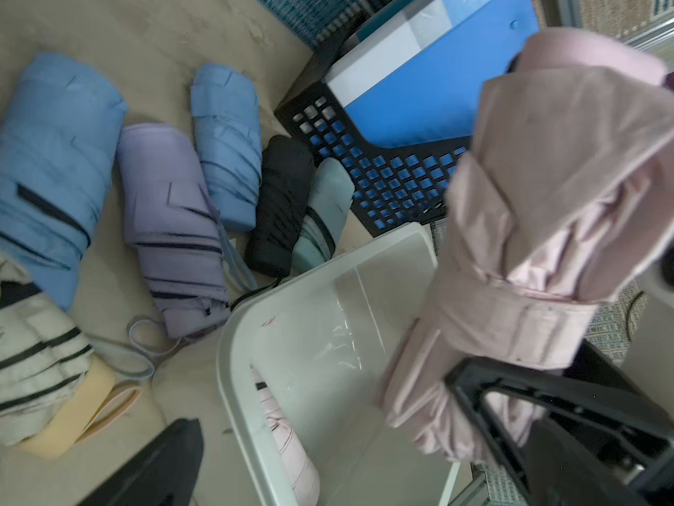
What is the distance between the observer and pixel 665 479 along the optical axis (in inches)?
4.55

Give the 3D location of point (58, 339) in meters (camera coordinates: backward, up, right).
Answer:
(-0.202, -0.044, -0.150)

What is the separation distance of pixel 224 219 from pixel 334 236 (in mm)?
142

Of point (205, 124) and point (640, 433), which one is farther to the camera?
point (205, 124)

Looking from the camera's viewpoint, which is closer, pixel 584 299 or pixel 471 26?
pixel 584 299

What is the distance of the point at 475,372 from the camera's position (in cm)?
13.4

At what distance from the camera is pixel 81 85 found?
0.825 ft

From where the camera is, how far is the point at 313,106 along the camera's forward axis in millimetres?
442

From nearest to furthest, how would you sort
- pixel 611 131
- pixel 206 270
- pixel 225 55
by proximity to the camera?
pixel 611 131
pixel 206 270
pixel 225 55

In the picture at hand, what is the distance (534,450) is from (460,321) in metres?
0.052

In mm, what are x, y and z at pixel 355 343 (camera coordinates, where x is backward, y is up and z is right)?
(-460, -113, 27)

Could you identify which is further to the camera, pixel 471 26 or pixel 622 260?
pixel 471 26

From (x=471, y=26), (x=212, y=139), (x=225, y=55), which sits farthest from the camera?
(x=225, y=55)

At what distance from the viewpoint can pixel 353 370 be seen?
44.5 centimetres

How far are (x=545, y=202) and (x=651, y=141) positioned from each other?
3.1cm

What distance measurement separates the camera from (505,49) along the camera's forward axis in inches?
15.54

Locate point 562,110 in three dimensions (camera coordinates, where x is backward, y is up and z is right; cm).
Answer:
(-10.3, 4.3, 7.3)

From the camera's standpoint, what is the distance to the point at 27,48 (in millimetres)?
274

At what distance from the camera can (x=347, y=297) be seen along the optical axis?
0.463 m

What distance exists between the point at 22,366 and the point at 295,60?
50.3cm

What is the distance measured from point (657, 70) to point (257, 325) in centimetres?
19.5

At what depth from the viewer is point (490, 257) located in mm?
121

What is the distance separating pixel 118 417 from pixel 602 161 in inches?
11.99
